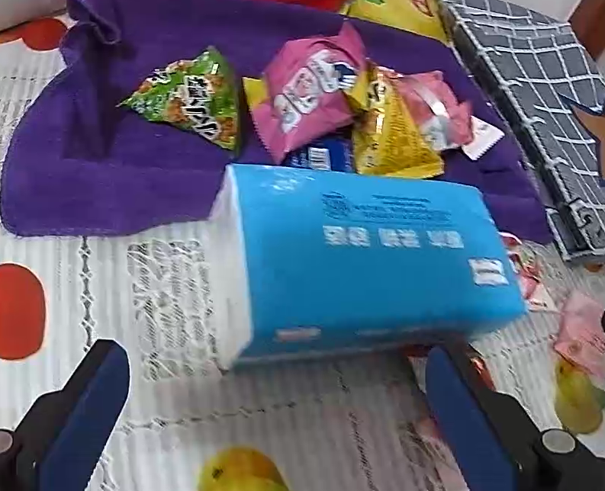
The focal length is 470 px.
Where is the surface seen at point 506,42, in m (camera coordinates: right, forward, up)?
(0.242, 0.474, 0.233)

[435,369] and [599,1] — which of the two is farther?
[599,1]

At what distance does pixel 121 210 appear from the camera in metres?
0.228

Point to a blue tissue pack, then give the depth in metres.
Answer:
[355, 259], 0.208 metres

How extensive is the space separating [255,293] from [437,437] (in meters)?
0.138

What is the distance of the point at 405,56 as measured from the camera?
41.6 cm

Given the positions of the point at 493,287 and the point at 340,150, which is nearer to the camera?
the point at 493,287

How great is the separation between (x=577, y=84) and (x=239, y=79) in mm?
427

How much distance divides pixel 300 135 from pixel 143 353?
15.5 cm

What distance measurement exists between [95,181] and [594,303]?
387mm

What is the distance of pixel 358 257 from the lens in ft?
0.685

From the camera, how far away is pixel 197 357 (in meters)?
0.221

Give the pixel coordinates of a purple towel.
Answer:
(134, 160)

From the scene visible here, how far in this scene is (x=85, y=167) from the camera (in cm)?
21.4

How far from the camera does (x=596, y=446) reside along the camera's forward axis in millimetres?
261

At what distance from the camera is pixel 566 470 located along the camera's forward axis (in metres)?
0.066

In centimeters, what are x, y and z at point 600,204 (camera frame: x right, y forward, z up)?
(28.5, 38.3, 3.5)

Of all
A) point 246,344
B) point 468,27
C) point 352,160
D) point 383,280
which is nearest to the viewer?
point 246,344

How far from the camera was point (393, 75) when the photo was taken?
396 mm
